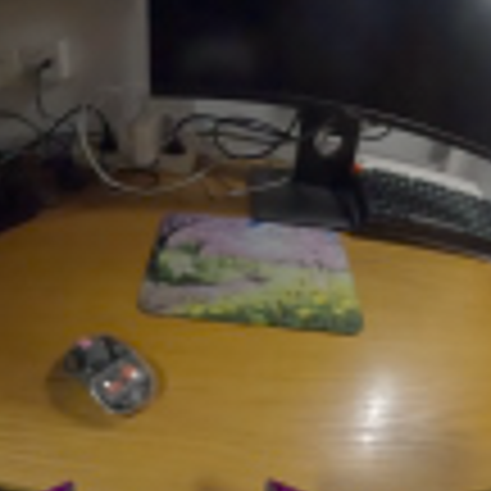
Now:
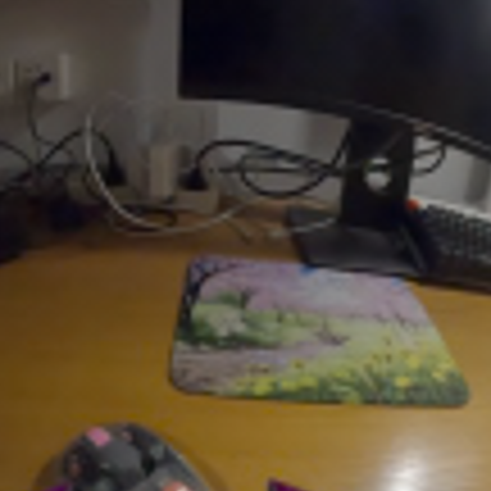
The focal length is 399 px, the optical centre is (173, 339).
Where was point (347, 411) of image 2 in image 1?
[256, 330]
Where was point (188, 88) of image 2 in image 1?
[158, 88]
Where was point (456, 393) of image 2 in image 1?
[350, 324]
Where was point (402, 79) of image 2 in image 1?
[336, 71]
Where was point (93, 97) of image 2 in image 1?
[89, 76]
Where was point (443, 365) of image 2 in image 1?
[346, 303]
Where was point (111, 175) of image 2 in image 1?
[106, 142]
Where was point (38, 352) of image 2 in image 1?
[52, 289]
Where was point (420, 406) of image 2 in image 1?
[314, 332]
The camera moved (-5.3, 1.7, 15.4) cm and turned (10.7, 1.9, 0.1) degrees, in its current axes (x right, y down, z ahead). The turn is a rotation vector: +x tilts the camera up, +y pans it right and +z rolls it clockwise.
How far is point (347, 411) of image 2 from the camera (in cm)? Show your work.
Match in image 1: (256, 330)
Lens distortion: too large to triangulate
Depth ≈ 27.1 cm
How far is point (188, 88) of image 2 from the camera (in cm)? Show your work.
Match in image 1: (158, 88)
Lens distortion: too large to triangulate
Depth ≈ 34.7 cm
